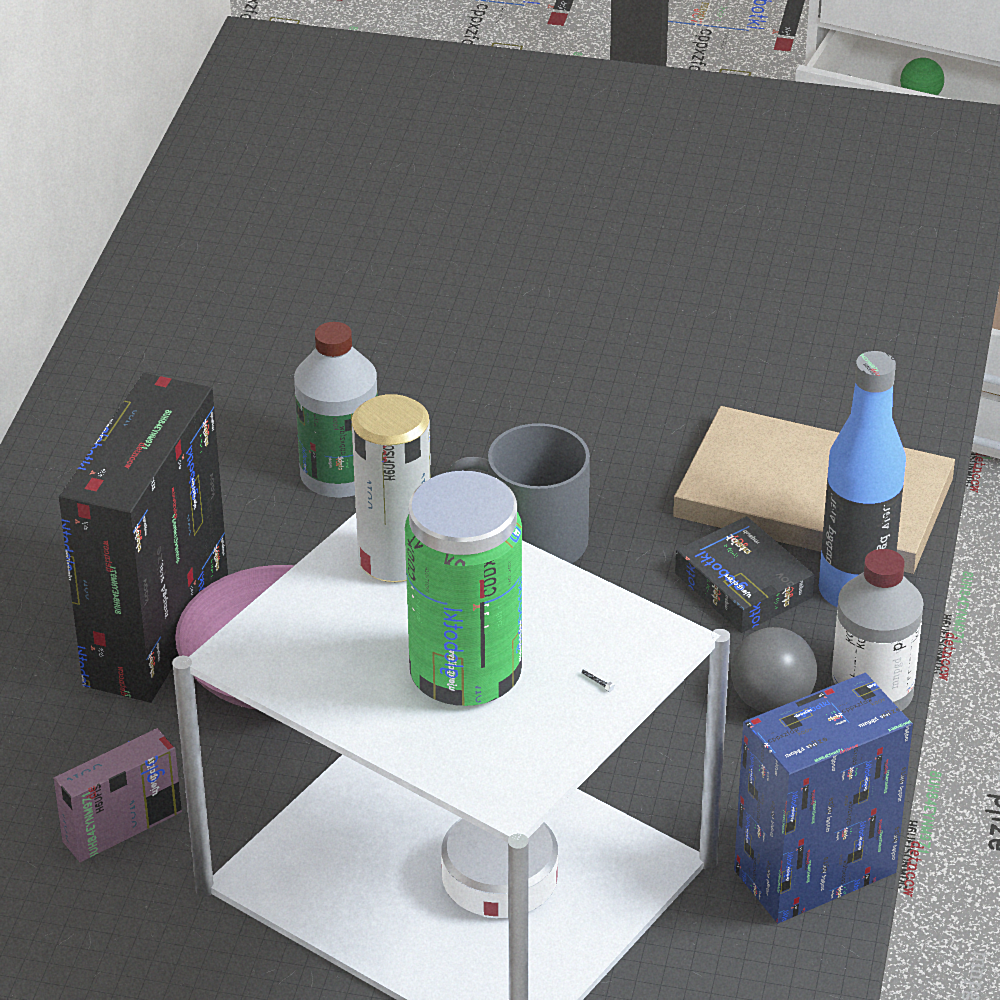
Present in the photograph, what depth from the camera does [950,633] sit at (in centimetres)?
382.7

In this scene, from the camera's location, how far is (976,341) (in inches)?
110.67

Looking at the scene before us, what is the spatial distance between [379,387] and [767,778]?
2.239 feet

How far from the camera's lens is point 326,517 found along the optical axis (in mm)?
2636

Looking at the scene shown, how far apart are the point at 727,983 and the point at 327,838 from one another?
320 mm

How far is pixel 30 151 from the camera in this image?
2684 millimetres

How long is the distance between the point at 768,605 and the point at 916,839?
1117 millimetres

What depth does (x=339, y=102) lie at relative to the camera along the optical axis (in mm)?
3106

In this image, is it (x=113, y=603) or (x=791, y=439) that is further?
(x=791, y=439)

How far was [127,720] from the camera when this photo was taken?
2.455 m

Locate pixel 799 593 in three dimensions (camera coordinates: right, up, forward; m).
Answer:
(0.241, -0.075, 2.542)

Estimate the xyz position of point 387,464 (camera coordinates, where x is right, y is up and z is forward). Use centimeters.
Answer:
(-7.7, 2.4, 215.5)

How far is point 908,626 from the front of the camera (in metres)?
2.398

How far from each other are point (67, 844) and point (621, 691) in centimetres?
46.9

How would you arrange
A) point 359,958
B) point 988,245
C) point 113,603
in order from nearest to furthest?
point 359,958, point 113,603, point 988,245

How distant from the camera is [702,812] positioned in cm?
230.0

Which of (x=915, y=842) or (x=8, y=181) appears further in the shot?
(x=915, y=842)
